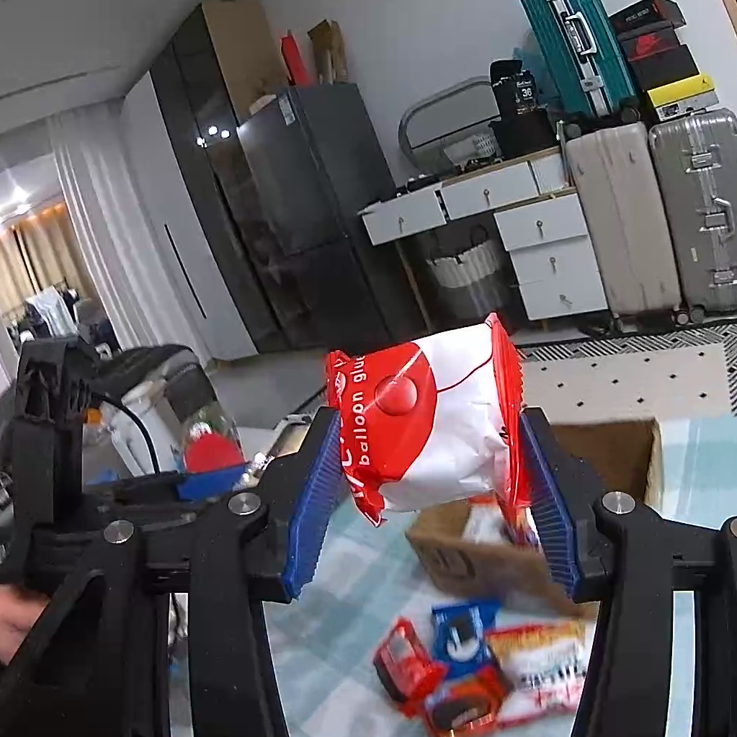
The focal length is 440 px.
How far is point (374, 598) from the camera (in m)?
0.432
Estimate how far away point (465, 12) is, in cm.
222.3
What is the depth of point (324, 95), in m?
2.533
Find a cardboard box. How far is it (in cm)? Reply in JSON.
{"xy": [623, 450], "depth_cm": 42.3}
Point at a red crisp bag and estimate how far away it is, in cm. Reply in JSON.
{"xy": [431, 408], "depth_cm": 12.0}
